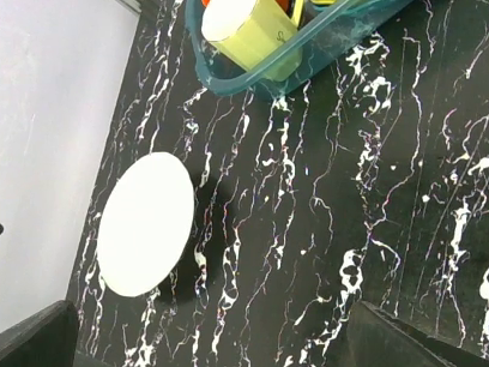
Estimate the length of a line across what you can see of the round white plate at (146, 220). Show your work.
True size ~ 20.5 cm
Opposite edges: (122, 295), (169, 154)
Size in pixels = sqrt((169 - 122)**2 + (295 - 154)**2) = 149 px
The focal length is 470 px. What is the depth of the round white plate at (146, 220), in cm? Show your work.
Distance = focal length * true size / size in pixels = 470 * 20.5 / 149 = 64.7 cm
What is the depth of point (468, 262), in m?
0.40
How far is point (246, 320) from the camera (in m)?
0.54
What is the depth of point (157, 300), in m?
0.66
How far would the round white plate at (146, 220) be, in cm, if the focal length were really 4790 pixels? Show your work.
Distance = focal length * true size / size in pixels = 4790 * 20.5 / 149 = 659.0 cm
